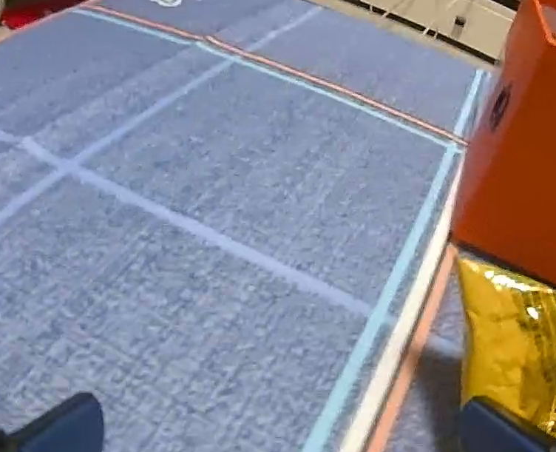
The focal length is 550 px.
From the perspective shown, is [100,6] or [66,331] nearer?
[66,331]

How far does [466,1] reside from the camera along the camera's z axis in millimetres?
1304

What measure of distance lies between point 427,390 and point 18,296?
14.8 centimetres

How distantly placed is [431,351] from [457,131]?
0.185 metres

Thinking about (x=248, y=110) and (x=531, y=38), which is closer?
(x=531, y=38)

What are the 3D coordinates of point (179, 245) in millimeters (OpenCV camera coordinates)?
(-38, 7, 213)

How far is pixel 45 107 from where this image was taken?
0.269 metres

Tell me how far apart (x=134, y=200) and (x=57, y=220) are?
35 mm

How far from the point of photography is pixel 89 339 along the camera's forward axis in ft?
0.563

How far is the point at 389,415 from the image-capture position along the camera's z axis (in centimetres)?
17.2

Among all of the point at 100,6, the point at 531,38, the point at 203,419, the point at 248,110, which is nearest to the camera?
the point at 203,419

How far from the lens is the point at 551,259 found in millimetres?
229

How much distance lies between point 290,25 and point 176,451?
0.347 metres

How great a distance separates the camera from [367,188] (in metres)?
0.266

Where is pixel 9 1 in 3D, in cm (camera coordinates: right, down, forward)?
(-68.2, -58.2, 121.0)

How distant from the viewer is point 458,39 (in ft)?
4.493

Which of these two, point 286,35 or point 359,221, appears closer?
point 359,221

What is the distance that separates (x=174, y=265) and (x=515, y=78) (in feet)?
0.553

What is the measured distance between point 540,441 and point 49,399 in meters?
0.135

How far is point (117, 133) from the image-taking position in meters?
0.261

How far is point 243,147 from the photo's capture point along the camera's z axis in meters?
0.272

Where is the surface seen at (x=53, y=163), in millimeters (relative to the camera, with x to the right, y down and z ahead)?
(-101, -30, 235)

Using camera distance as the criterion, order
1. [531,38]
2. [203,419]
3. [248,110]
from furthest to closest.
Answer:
[248,110] → [531,38] → [203,419]
